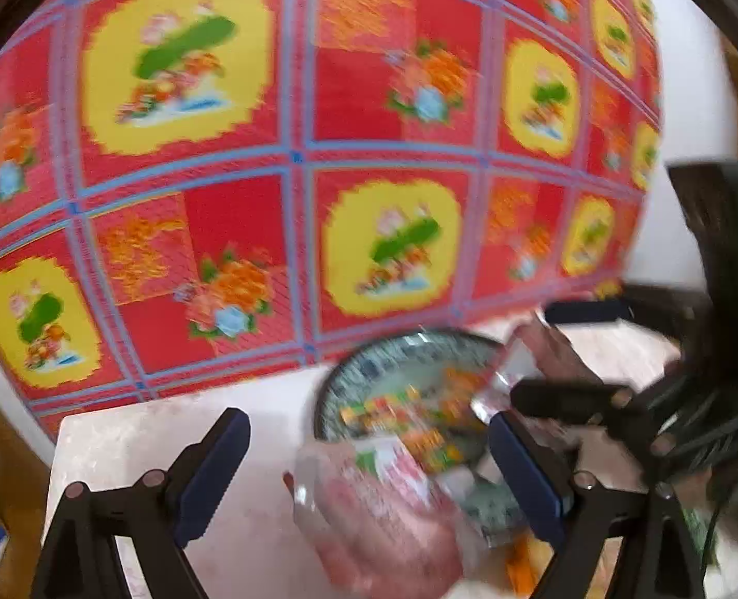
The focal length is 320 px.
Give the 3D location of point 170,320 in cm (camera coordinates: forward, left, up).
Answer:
(19.3, 14.1, -1.3)

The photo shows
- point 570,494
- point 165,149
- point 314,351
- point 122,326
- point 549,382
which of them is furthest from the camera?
point 314,351

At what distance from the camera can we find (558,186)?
27.7 centimetres

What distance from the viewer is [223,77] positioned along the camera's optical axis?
0.438ft

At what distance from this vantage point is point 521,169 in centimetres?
24.8

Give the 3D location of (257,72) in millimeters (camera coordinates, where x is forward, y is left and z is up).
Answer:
(140, 63, 133)

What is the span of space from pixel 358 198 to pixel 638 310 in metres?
0.195

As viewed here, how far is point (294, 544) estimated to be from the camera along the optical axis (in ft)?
0.398

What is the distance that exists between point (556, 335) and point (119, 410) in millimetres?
319

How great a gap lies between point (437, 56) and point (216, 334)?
25.7 centimetres

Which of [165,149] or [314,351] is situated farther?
[314,351]

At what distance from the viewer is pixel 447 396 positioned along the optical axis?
0.682 feet

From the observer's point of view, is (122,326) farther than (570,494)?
Yes

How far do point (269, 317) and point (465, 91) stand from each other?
0.227 metres

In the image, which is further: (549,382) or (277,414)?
(277,414)

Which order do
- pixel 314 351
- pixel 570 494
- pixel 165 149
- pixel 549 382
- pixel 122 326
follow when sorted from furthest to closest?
pixel 314 351, pixel 122 326, pixel 165 149, pixel 549 382, pixel 570 494

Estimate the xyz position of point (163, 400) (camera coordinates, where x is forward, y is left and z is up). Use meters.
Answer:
(0.198, 0.159, -0.075)

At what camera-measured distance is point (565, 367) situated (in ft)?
0.517

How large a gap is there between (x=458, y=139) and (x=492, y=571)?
0.918 ft

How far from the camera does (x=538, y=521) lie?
0.063m

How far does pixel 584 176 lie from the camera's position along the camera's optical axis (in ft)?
0.938

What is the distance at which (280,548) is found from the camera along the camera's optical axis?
0.119 m

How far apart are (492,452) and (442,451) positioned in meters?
0.060
